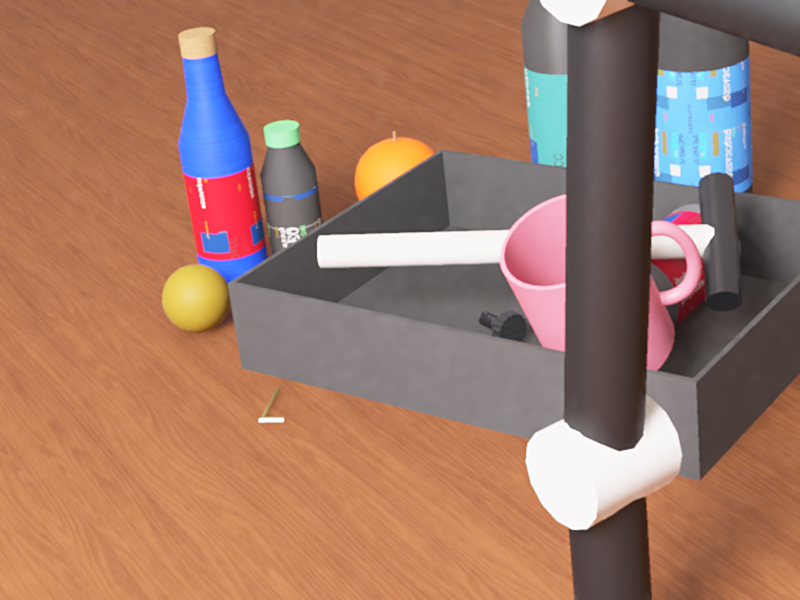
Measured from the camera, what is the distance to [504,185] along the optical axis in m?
1.55

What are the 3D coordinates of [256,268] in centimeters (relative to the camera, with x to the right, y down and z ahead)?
(-11.3, -2.5, 138.5)

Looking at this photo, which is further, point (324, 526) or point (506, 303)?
point (506, 303)

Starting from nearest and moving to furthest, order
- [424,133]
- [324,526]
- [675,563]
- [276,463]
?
[675,563] < [324,526] < [276,463] < [424,133]

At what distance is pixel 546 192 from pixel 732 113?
0.17 metres

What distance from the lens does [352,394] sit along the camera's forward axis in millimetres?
1335

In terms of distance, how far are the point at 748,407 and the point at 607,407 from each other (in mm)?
363

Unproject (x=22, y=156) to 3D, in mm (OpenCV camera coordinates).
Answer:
(-410, -156, 1910)

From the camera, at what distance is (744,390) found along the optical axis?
121.2cm

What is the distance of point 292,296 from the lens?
1.33 meters

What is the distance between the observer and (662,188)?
1454 mm

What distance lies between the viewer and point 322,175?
5.778 ft

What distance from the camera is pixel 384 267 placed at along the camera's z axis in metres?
1.53

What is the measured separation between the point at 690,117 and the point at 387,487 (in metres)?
0.46

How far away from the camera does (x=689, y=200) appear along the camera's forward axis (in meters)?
1.44

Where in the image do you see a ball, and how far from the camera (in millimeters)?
[196,298], 1430 millimeters

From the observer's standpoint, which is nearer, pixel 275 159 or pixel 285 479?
pixel 285 479

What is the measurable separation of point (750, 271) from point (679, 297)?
229 mm
